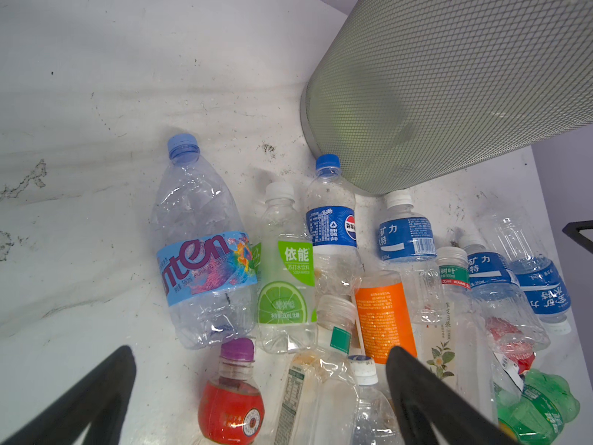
**Would shifting the gripper slightly leftward, as seen by the camera, bring it nearer to the pale blue label located at (206, 265)?**
yes

**Which side of the pale blue label located at (206, 265) would you tap to send it away from the middle of the picture, right or left?**
right

**Were the photo printed and hung upside down on a wall, which of the pale blue label located at (206, 265) or the purple-capped red bottle located at (231, 401) would be seen nearer the ceiling?**
the purple-capped red bottle

